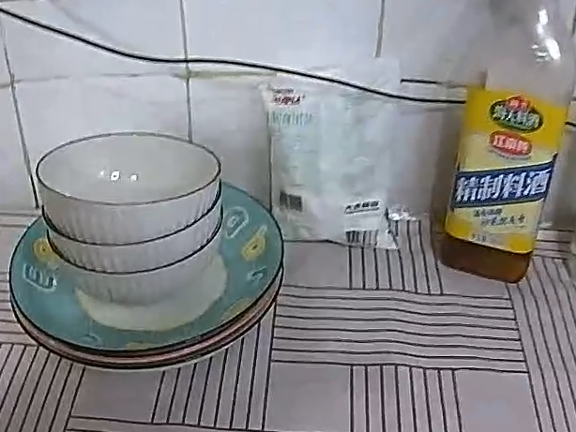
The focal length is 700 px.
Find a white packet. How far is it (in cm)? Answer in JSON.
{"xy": [331, 136], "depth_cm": 50.7}
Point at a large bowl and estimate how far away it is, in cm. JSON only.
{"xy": [107, 259], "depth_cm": 42.6}
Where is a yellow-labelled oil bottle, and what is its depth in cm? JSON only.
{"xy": [519, 97], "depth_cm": 44.0}
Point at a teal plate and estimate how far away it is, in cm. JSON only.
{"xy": [44, 296], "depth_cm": 47.3}
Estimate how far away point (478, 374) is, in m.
0.445
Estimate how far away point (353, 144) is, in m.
0.507
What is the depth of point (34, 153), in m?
0.581
